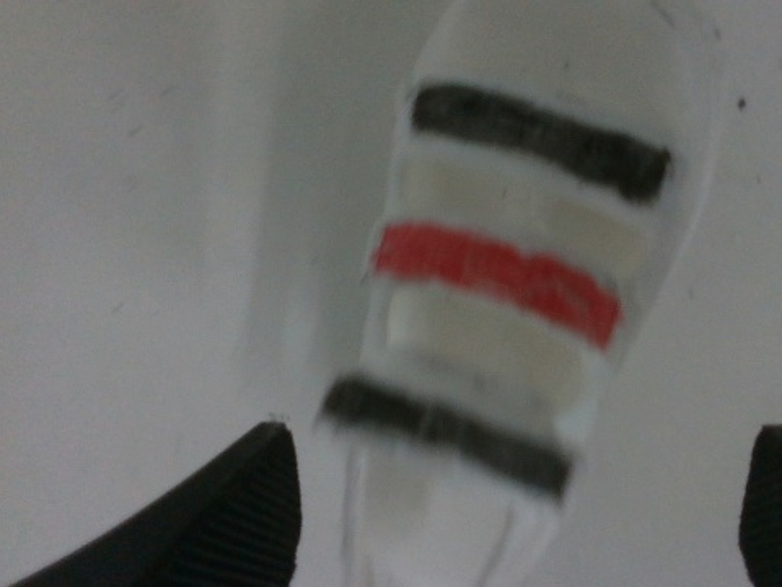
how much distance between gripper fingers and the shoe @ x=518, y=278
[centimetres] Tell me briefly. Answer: From the fingertips, the distance to the shoe @ x=518, y=278 comes to 3.6 cm.
